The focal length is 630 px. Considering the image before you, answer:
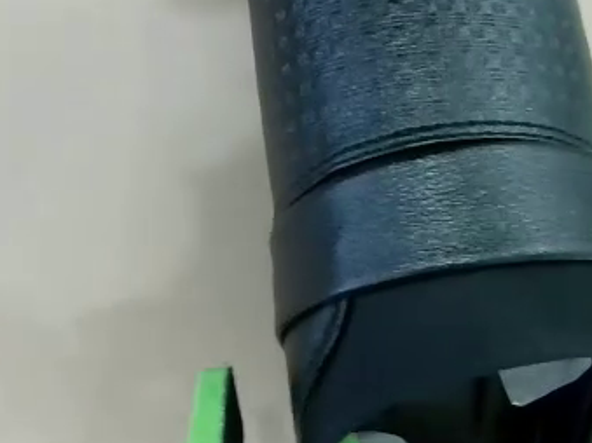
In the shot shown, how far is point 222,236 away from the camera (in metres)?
0.191

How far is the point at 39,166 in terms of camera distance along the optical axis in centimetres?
17.9

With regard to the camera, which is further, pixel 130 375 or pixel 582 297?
pixel 130 375

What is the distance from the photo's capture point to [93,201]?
0.602 ft

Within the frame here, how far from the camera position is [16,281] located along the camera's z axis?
0.622 feet

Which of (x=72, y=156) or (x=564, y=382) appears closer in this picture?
(x=564, y=382)

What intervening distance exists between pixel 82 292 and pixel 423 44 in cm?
13.3

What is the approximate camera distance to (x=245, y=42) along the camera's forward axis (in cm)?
17.3

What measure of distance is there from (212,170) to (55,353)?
0.083 metres

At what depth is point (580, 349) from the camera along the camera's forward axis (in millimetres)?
104

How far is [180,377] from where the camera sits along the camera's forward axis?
204mm

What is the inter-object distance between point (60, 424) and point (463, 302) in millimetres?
163

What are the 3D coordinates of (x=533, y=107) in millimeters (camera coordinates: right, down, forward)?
(44, -21, 111)

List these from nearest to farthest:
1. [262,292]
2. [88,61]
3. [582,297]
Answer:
[582,297] → [88,61] → [262,292]

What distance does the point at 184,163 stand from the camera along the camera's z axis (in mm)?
182

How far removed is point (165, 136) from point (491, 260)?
10.9 centimetres

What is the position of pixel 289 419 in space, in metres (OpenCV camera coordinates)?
(-0.002, 0.069, 0.213)

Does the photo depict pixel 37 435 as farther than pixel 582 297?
Yes

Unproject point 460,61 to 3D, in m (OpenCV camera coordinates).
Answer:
(0.030, -0.029, 0.112)

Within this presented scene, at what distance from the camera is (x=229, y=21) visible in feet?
0.562

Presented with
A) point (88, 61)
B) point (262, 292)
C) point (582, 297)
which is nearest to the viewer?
point (582, 297)

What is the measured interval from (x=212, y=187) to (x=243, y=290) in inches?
1.36

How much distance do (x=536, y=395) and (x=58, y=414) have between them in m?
0.160
